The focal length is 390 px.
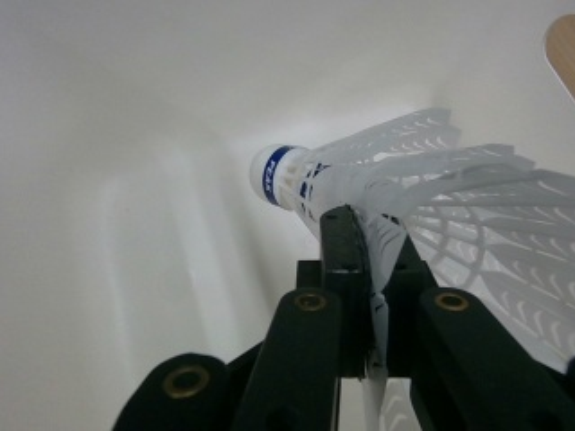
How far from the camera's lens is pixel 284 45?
199 millimetres

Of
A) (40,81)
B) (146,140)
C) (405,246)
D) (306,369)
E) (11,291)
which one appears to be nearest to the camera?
(306,369)

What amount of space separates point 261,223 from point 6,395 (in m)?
0.13

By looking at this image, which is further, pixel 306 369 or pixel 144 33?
pixel 144 33

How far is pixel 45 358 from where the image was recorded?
0.15 m

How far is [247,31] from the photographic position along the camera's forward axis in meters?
0.19

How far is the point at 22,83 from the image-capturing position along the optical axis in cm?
16.4

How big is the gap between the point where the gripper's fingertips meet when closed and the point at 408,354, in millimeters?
43

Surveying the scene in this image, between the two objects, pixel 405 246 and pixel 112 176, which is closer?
pixel 405 246

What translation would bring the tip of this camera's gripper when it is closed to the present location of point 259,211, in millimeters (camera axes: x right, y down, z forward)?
(-35, -9, 118)

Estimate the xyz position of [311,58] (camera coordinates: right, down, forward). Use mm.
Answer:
(14, -86, 212)

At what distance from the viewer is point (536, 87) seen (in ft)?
0.62

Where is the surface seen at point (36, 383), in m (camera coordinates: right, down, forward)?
(-0.086, 0.058, 0.143)

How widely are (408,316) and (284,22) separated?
16.2 centimetres

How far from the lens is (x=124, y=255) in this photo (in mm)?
214

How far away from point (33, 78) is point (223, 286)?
124mm

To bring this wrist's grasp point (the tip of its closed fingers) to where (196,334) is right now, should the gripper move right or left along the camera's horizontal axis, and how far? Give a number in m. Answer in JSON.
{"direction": "left", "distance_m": 0.064}

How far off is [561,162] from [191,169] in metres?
0.20

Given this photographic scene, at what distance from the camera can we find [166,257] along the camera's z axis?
0.707 ft

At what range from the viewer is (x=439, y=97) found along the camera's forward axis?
25.2 centimetres

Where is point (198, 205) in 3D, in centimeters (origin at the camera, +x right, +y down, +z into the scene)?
(-5.0, -0.6, 22.8)

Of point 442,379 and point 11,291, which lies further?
point 11,291

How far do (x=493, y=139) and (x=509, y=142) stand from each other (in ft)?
0.04

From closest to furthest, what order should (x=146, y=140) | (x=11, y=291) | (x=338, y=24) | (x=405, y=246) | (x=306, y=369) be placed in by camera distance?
(x=306, y=369)
(x=405, y=246)
(x=11, y=291)
(x=338, y=24)
(x=146, y=140)

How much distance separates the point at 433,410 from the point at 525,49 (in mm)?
198

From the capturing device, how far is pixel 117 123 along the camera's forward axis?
0.21 metres

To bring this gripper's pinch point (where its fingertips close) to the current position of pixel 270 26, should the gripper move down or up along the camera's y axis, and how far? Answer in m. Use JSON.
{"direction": "up", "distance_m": 0.097}
